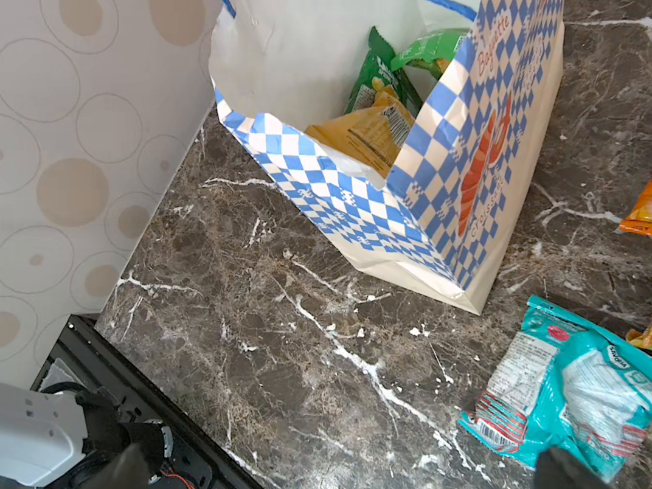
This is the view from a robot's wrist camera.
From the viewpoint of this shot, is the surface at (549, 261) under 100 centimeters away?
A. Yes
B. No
A
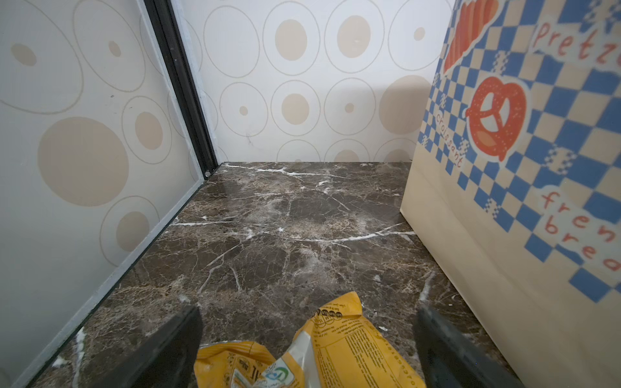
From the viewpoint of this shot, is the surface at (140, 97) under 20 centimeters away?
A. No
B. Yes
A
